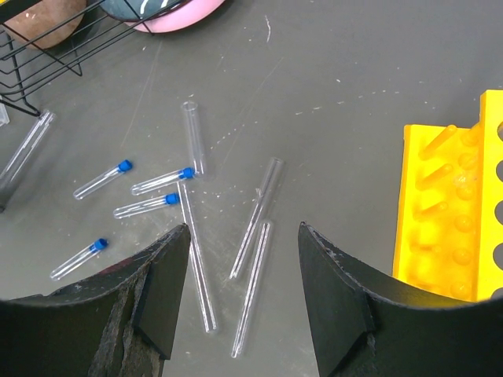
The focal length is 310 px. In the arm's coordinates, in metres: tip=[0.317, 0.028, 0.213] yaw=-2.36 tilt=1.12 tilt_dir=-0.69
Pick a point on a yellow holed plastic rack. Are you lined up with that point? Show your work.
Yellow holed plastic rack: pixel (449, 233)
Going straight down, the gripper lands at: (281, 252)
Offset right in the picture ≈ 0.166 m
Offset up in the picture ≈ 0.015 m
Picture right, in the arm's axes = (cos(yaw), sin(yaw)) = (cos(-2.36), sin(-2.36)) = (-0.710, -0.704)
Picture up, in the arm's axes = (-sin(yaw), cos(yaw)) = (0.704, -0.710)
Move = offset right × picture right + offset up × picture up = 0.166 × (-0.710, -0.704) + 0.015 × (0.704, -0.710) = (-0.107, -0.128) m
Goal = tip + move = (0.317, 0.028) + (-0.107, -0.128) = (0.210, -0.100) m
Distance to move = √((-0.107)² + (-0.128)²) = 0.167 m
Lined up (within 0.02 m)? 0.167 ≥ 0.02, so no
